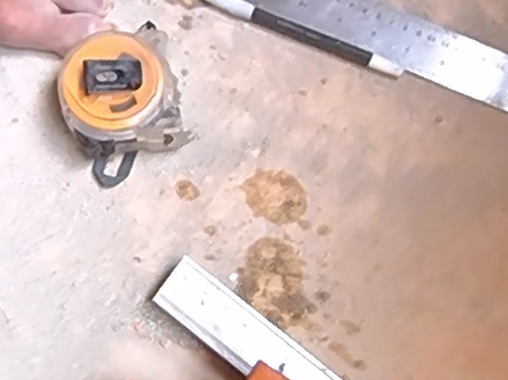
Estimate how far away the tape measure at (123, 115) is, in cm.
42.5
